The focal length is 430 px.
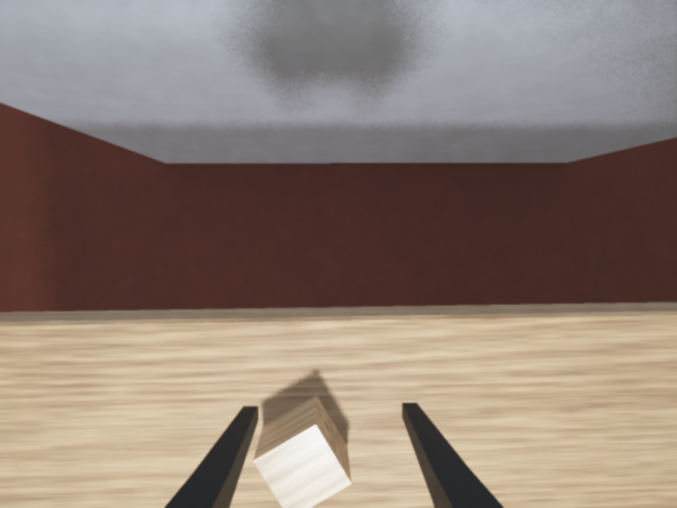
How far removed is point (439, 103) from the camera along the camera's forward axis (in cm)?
54.7

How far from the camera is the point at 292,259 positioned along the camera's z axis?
112.3 centimetres

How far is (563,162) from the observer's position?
1.125 metres

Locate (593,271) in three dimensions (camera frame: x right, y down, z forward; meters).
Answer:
(0.687, 0.047, 1.158)

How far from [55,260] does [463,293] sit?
3.475 ft

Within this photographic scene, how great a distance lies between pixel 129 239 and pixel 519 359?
1071mm

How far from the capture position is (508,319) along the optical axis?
0.812ft

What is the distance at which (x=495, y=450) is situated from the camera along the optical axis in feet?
0.831

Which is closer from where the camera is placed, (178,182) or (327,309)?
(327,309)

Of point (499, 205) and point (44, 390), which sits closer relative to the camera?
point (44, 390)

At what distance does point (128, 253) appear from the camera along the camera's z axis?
3.626 feet

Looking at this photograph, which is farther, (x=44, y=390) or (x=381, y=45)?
(x=381, y=45)

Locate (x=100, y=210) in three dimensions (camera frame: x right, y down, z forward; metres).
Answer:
(-0.606, -0.111, 1.094)

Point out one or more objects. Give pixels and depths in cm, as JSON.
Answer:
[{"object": "cube", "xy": [303, 456], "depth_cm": 21.2}]

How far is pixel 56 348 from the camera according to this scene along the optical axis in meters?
0.238

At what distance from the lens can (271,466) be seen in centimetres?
21.2

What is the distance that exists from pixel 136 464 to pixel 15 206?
1118 mm

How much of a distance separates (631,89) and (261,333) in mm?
510
